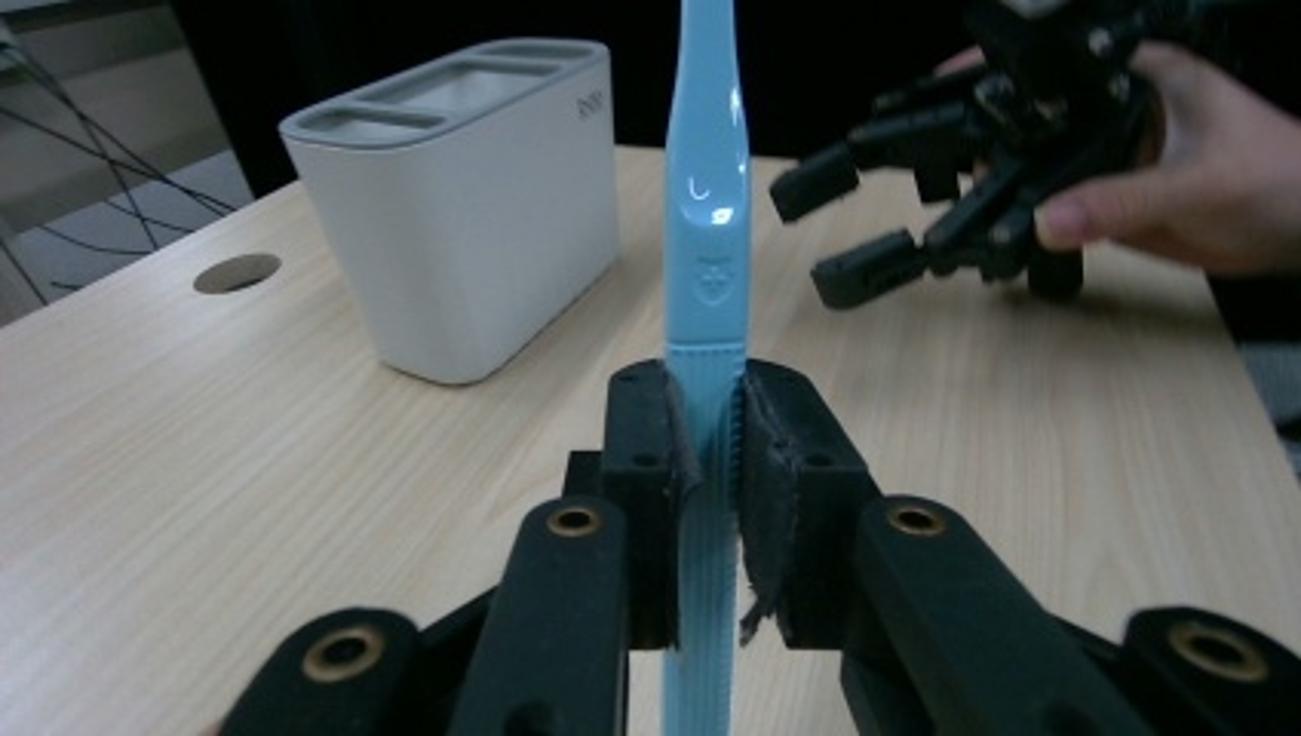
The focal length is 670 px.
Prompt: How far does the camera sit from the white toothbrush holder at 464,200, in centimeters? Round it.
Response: 25 cm or so.

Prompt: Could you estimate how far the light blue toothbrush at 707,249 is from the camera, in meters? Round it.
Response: About 0.09 m.

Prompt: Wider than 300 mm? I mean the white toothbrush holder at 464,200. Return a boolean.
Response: false

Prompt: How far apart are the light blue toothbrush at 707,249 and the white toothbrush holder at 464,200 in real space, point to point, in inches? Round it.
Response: roughly 8 in

